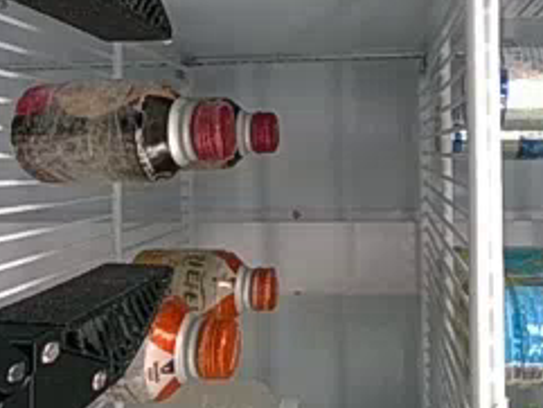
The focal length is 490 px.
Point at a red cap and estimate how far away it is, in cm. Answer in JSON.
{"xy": [212, 122], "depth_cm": 29.7}
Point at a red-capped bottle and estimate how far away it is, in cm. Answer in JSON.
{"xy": [102, 129], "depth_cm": 28.2}
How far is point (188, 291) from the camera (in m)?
0.413
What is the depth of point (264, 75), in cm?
58.8
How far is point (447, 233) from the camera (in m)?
0.390
